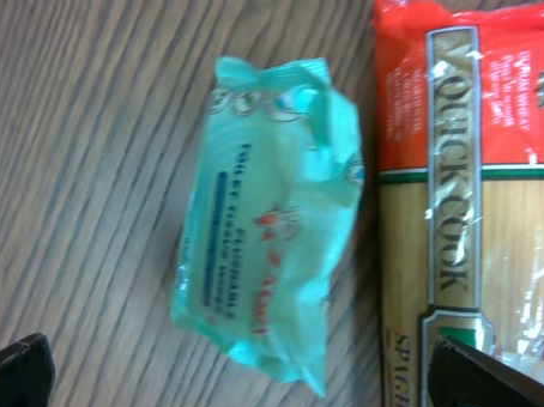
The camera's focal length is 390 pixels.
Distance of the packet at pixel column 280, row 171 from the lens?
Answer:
12.6 cm.
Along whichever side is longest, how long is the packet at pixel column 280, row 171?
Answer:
10.5 cm.
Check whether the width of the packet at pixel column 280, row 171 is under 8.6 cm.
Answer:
Yes.
